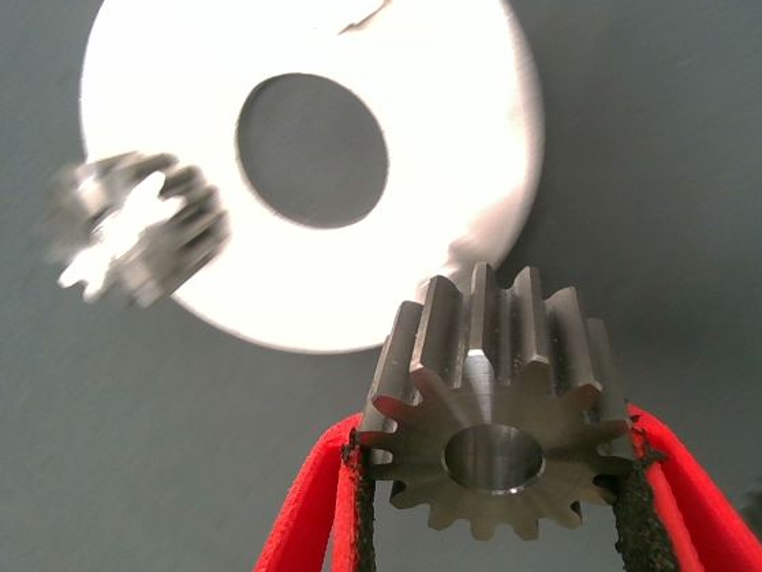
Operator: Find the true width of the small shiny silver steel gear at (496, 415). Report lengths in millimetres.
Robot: Around 40 millimeters.
